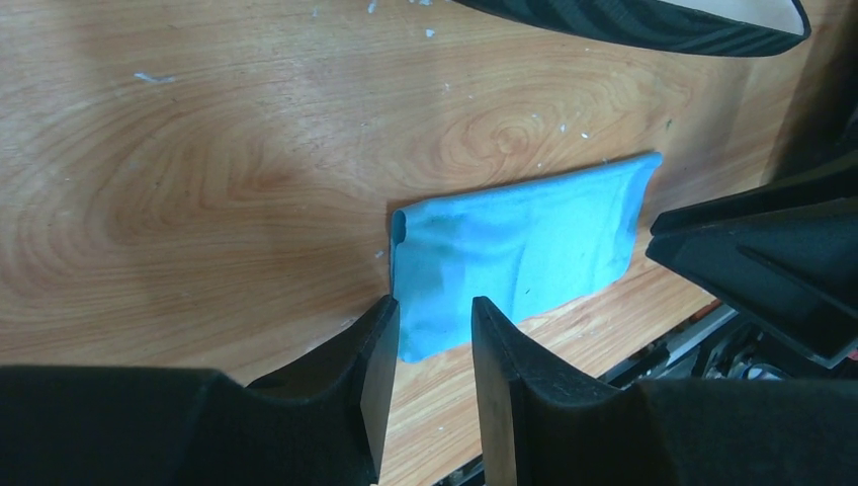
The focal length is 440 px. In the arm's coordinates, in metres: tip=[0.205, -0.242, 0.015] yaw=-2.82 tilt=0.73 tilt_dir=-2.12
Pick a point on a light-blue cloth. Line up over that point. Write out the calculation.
Light-blue cloth: pixel (525, 243)
Going straight down, the gripper lands at: (421, 291)
Offset right in the image ≈ 0.048 m
Offset up in the image ≈ 0.007 m
Image right, in the arm's axes = (cos(yaw), sin(yaw)) = (cos(-2.82), sin(-2.82)) = (-0.949, -0.316)
Image up, in the arm's axes = (-sin(yaw), cos(yaw)) = (0.316, -0.949)
Move = offset right * image right + offset up * image up = 0.048 * (-0.949, -0.316) + 0.007 * (0.316, -0.949) = (-0.043, -0.022) m
Target = tip + move = (0.205, -0.242) + (-0.043, -0.022) = (0.162, -0.264) m
Length of the move = sqrt((-0.043)^2 + (-0.022)^2) = 0.048 m
Lined up already (within 0.02 m)? 0.048 >= 0.02, so no
